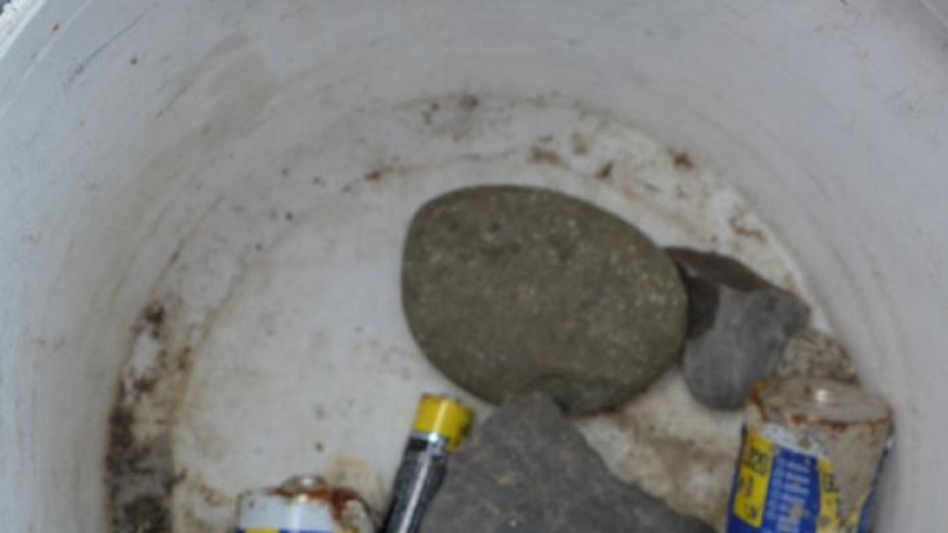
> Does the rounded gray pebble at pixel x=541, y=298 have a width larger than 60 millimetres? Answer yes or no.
yes
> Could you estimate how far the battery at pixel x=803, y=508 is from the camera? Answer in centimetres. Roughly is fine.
Maybe 46 centimetres.
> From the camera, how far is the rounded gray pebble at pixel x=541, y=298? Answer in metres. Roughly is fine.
Maybe 0.51 metres.
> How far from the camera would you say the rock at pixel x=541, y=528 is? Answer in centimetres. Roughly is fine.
Approximately 49 centimetres.
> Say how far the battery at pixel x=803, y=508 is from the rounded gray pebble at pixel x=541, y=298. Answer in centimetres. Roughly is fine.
9 centimetres or so.
